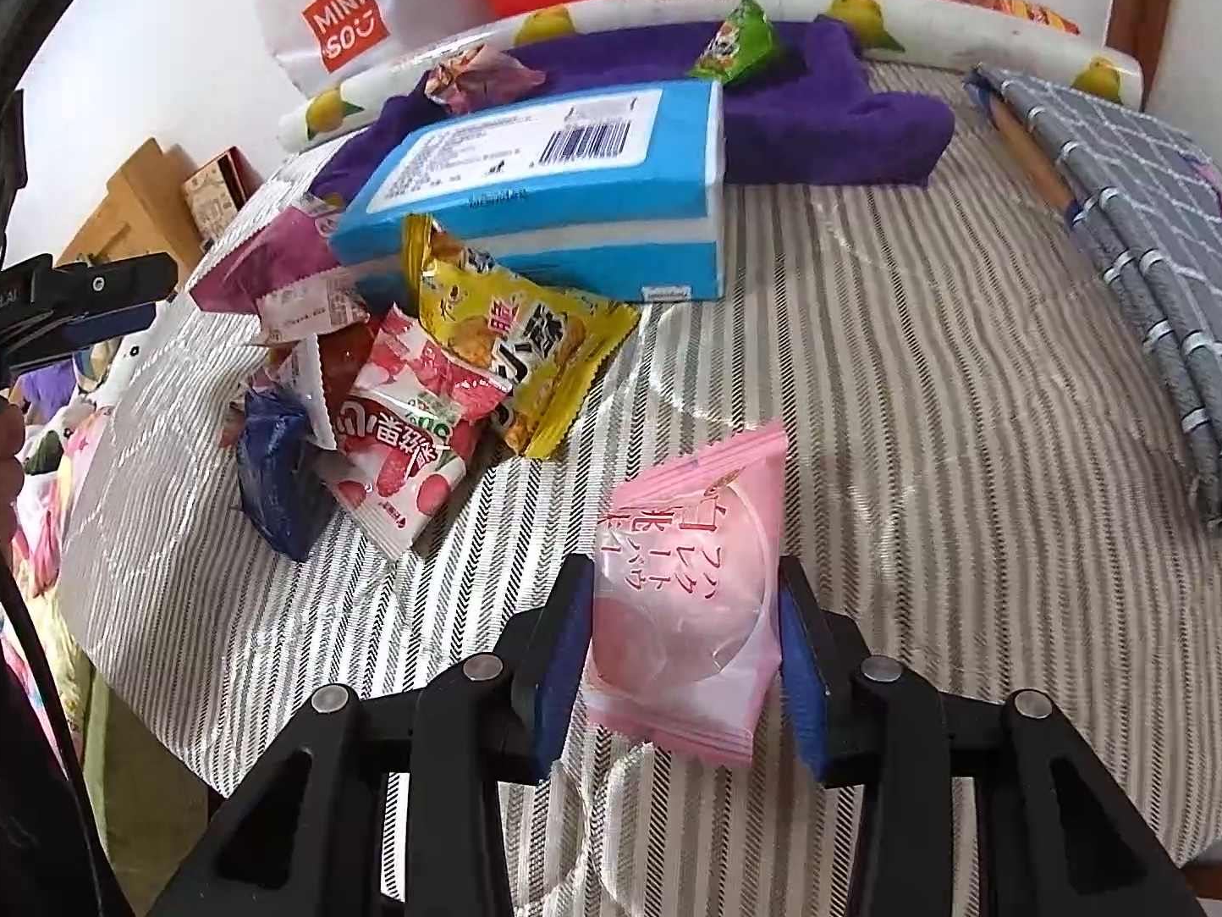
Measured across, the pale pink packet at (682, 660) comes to 4 cm.
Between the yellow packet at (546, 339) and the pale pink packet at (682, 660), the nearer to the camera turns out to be the pale pink packet.
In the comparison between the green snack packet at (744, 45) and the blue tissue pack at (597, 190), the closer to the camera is the blue tissue pack.
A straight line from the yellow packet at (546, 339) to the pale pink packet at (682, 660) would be 11 cm long.
